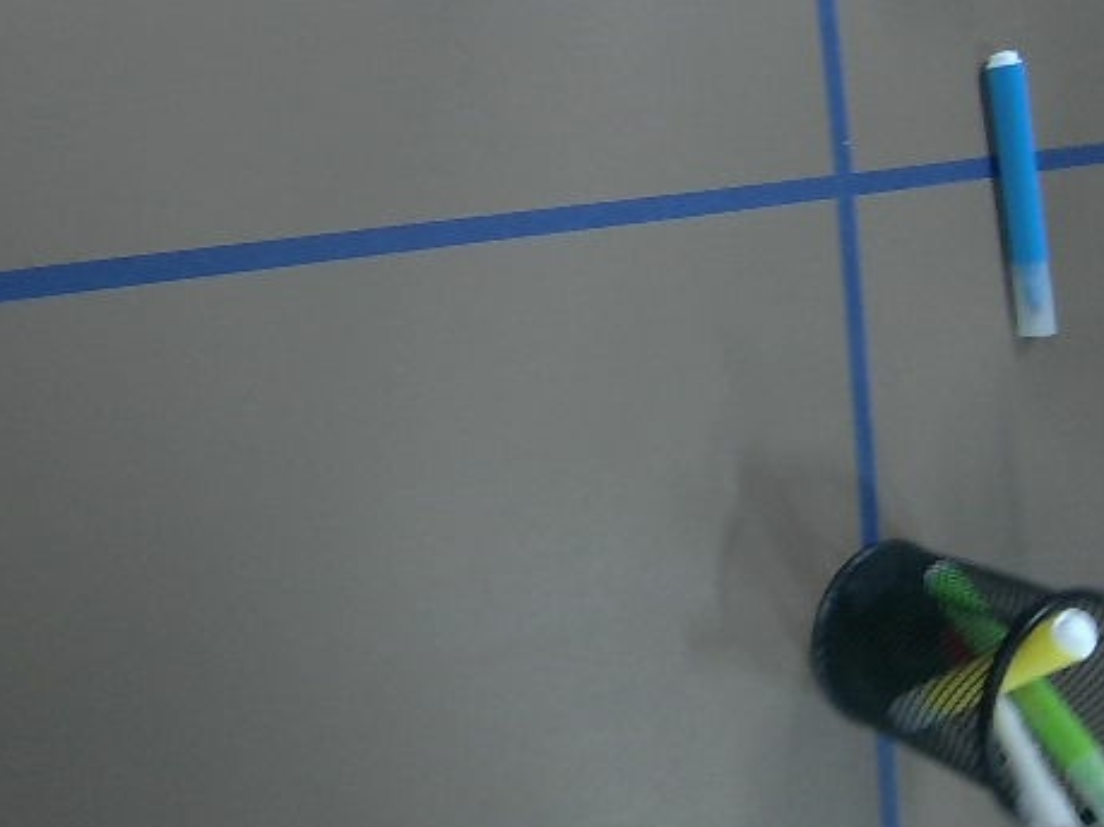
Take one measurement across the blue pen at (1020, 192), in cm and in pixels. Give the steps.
Physical span ≈ 13.2 cm
Endpoints: (1003, 51), (1039, 335)
Apparent span = √((1039 - 1003)² + (335 - 51)²) = 286 px
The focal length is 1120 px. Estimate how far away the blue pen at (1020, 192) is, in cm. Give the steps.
Depth = focal length × physical span / apparent span = 1120 × 13.2 / 286 = 51.7 cm
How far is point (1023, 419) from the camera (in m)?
0.529
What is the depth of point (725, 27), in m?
0.463
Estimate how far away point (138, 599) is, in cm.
37.5
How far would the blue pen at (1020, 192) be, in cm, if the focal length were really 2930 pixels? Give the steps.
Depth = focal length × physical span / apparent span = 2930 × 13.2 / 286 = 135.2 cm
